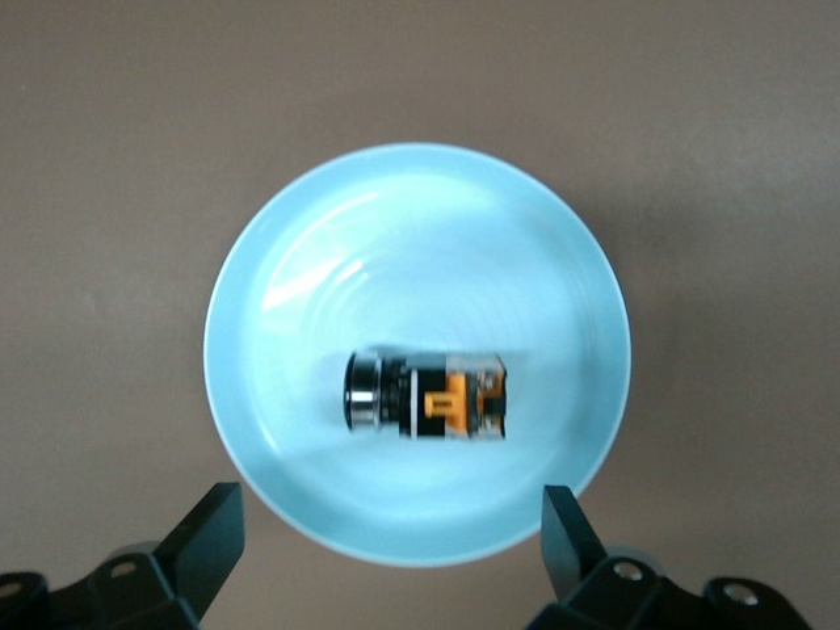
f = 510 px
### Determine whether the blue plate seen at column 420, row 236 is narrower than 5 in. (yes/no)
no

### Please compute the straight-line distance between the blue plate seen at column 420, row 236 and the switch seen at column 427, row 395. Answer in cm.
Somewhere around 7.1 cm.

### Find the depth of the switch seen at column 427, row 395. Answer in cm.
I'd estimate 20.4 cm.

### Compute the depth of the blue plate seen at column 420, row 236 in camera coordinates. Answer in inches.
9.0 in, roughly.

